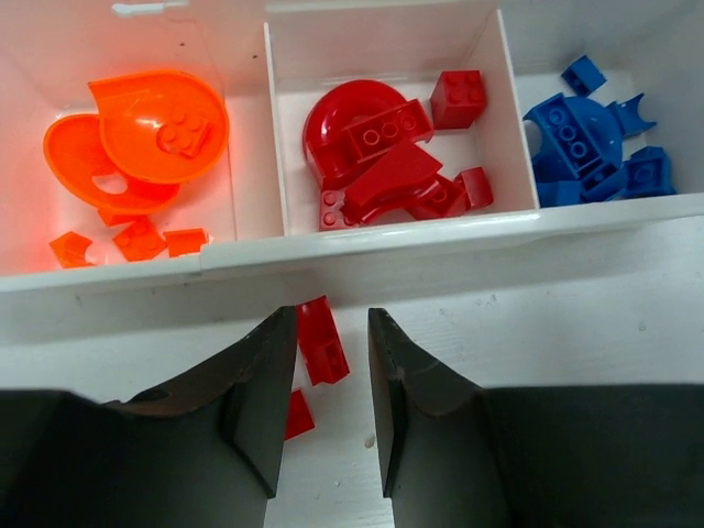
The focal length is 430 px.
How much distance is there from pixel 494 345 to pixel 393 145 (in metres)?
0.093

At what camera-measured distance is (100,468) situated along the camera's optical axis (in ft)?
0.134

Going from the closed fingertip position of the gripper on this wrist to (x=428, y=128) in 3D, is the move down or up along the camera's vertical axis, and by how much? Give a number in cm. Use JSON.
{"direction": "up", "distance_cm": 7.1}

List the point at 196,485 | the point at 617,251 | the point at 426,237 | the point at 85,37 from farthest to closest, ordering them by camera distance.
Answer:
the point at 617,251
the point at 85,37
the point at 426,237
the point at 196,485

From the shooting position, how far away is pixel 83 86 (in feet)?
0.558

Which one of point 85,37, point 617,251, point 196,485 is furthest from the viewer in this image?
point 617,251

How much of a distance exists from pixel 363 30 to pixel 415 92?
4.0cm

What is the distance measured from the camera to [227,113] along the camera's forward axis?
0.167 meters

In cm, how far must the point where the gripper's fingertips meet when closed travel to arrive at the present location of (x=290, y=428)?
5.0

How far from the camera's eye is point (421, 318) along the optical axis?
182 mm

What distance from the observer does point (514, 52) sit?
0.183 m

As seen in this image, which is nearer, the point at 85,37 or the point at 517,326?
the point at 85,37

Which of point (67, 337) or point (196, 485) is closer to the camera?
point (196, 485)

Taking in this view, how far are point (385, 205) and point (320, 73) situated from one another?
0.066 meters

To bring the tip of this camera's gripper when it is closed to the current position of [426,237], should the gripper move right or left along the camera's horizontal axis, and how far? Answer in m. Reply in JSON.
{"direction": "right", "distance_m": 0.026}

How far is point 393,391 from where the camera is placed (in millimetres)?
80

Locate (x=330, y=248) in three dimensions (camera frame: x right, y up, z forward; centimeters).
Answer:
(-0.7, 0.6, 11.9)

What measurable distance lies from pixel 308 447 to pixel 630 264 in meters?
0.162

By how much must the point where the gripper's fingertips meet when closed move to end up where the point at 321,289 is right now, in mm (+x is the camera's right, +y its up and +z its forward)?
(-8, 8, 31)

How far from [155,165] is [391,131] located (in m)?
0.092

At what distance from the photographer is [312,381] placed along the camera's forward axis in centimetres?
16.6

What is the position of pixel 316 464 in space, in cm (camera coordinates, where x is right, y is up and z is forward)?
(-1.5, -7.7, 17.0)

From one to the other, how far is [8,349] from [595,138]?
255 mm

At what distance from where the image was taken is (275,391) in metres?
0.113

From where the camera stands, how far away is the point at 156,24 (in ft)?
0.485

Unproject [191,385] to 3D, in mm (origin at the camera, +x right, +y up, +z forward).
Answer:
(-31, -22, 80)

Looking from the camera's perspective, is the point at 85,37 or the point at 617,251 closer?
the point at 85,37
